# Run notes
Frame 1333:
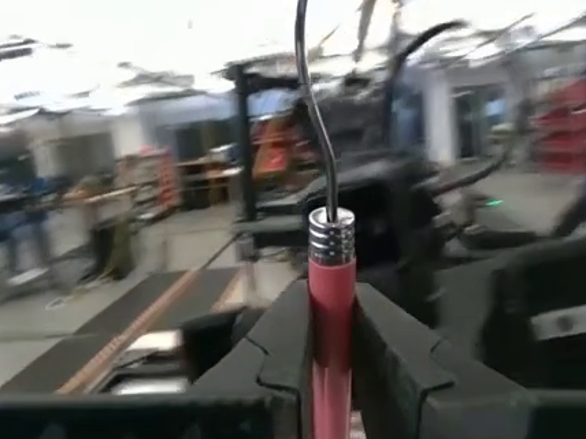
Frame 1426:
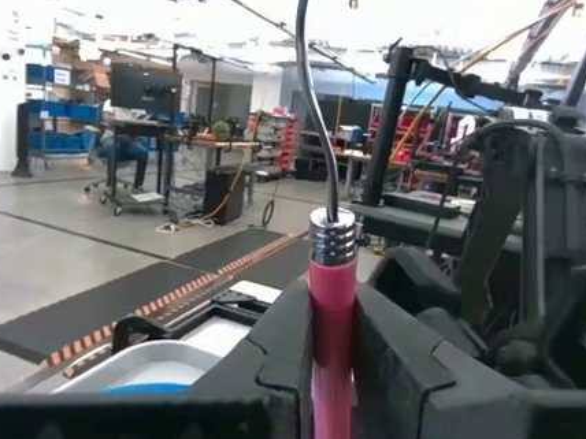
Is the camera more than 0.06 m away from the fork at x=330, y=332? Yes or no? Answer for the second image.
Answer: Yes.
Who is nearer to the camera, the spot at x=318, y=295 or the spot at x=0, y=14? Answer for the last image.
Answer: Out of the spot at x=318, y=295 and the spot at x=0, y=14, closest to the camera is the spot at x=318, y=295.
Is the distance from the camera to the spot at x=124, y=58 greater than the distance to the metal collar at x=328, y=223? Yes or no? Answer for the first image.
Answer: Yes.
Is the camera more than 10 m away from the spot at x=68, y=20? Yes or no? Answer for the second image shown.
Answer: No.
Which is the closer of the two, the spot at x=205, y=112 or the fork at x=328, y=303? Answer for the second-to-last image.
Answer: Of the spot at x=205, y=112 and the fork at x=328, y=303, the camera is closer to the fork at x=328, y=303.
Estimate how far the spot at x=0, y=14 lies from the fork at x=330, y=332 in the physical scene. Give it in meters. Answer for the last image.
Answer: From the fork at x=330, y=332 to the spot at x=0, y=14 it is 6.37 m.
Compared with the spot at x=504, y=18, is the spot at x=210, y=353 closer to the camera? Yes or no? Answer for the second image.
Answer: Yes.
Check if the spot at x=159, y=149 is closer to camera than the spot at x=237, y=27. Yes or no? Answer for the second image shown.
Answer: Yes.
